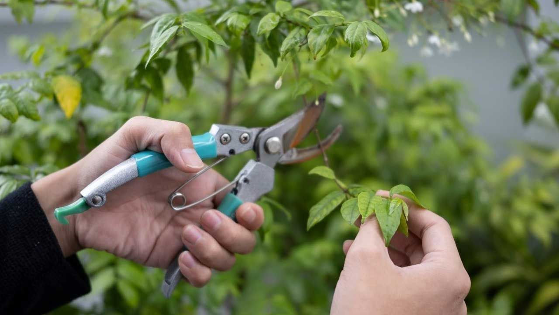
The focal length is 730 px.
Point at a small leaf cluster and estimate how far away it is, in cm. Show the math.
Position in the image: (364, 205)
Opposite edges: (323, 197), (423, 207)
Apparent size = √((423 - 323)² + (207 - 197)²) = 100 px
Real size ≈ 6.1 cm
Depth = focal length × real size / apparent size = 730 × 6.1 / 100 = 44.5 cm
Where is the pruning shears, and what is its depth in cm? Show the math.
Position in the image: (222, 148)
Opposite edges: (61, 222), (340, 125)
Apparent size = √((340 - 61)² + (222 - 125)²) = 295 px
Real size ≈ 21.2 cm
Depth = focal length × real size / apparent size = 730 × 21.2 / 295 = 52.5 cm
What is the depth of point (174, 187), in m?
0.552
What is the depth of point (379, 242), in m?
0.433
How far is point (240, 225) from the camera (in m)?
0.534
